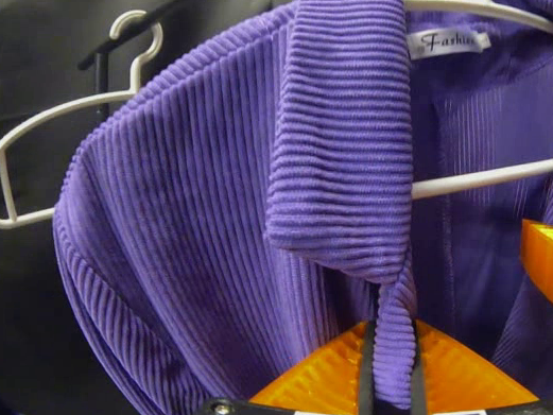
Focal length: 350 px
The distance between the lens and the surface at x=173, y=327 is 0.13 meters.
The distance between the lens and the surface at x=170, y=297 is 0.12 meters.
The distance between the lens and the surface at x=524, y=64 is 0.12 meters.
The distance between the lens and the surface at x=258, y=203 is 0.12 meters.
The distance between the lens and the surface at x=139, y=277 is 0.13 meters.
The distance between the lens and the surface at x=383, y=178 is 0.09 meters.
